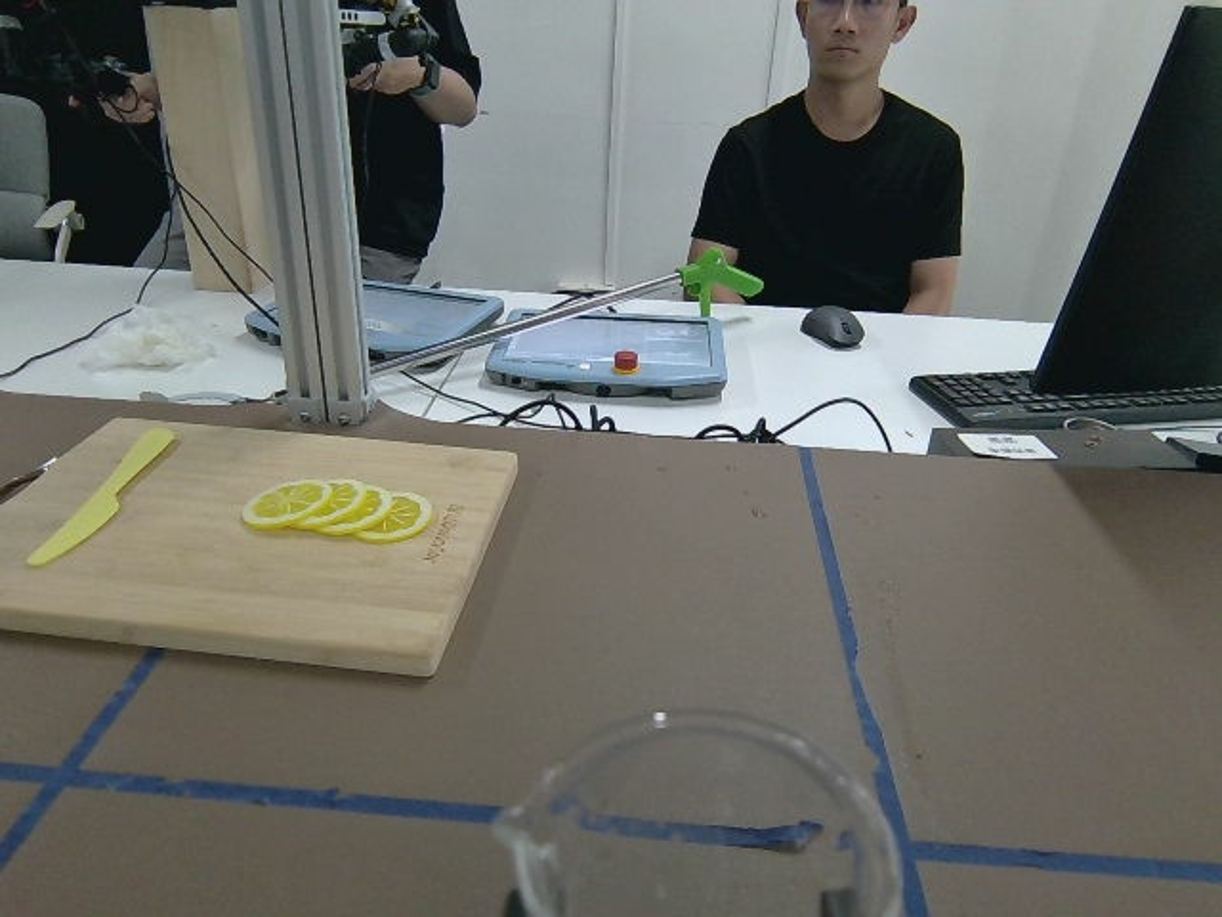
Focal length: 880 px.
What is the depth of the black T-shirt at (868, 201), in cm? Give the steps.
Physical size ≈ 46.6 cm
Opposite edges: (703, 192), (961, 207)
Apparent size = √((961 − 703)² + (207 − 192)²) = 258 px
Distance = focal length × physical size / apparent size = 880 × 46.6 / 258 = 158.9 cm
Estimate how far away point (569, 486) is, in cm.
67.8
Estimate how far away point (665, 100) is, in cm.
242.1
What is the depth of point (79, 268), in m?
1.43
